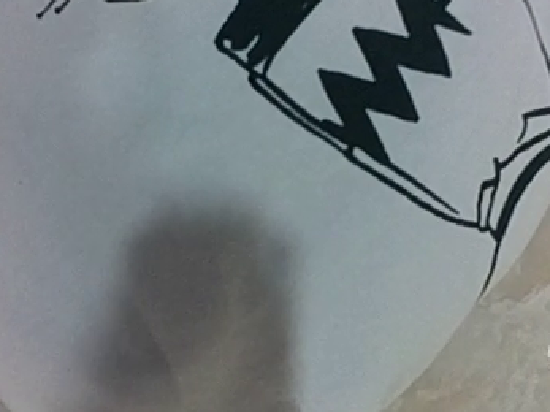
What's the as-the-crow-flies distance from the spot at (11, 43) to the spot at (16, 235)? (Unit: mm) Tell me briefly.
A string stretched from the spot at (11, 43) to the spot at (16, 235) would measure 45 millimetres.

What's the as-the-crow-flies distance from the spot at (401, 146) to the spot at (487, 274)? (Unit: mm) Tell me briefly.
A string stretched from the spot at (401, 146) to the spot at (487, 274) would measure 45 millimetres.

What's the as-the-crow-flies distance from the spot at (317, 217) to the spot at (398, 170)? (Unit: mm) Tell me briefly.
A string stretched from the spot at (317, 217) to the spot at (398, 170) would measure 23 millimetres.

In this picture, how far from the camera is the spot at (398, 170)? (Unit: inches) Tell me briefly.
Relative to the camera, the spot at (398, 170) sits at a depth of 5.0 inches.

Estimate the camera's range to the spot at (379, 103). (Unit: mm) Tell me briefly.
The spot at (379, 103) is at a depth of 128 millimetres.

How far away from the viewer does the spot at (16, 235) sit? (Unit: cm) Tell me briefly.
The distance from the camera to the spot at (16, 235) is 11.1 centimetres.

